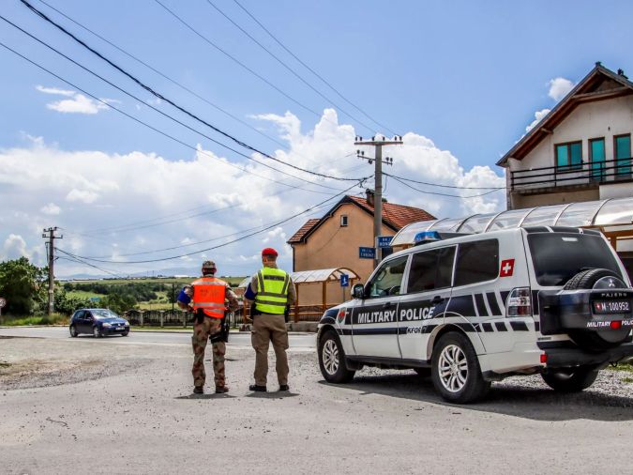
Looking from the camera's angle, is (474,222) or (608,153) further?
(608,153)

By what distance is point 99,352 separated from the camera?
2108 cm

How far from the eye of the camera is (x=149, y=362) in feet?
53.3

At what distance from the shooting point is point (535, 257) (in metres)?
8.24

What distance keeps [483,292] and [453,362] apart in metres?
0.98

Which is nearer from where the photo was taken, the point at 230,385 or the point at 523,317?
the point at 523,317

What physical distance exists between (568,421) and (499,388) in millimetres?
2736

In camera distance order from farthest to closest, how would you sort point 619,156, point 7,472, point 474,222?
point 619,156 → point 474,222 → point 7,472

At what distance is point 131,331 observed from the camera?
42455 millimetres

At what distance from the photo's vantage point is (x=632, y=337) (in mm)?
8667

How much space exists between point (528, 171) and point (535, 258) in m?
24.8

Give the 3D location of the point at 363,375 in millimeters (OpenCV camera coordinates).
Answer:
(770, 2264, 12494)

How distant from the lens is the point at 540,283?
321 inches

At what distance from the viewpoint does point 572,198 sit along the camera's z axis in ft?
101

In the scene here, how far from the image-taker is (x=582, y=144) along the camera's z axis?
3093 cm

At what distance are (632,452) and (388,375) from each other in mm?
6559

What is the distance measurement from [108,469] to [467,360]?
15.0 feet

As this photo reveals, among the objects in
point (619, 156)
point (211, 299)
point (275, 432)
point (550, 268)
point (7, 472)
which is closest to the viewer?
point (7, 472)

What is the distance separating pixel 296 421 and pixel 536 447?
2421mm

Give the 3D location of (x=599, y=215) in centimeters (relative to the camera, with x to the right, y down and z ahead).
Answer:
(702, -55, 1907)

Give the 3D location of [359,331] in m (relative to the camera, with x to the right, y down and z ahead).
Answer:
(0.61, 1.33, 10.67)

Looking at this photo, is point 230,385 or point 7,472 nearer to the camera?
point 7,472

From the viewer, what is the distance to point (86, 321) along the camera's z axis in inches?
1349
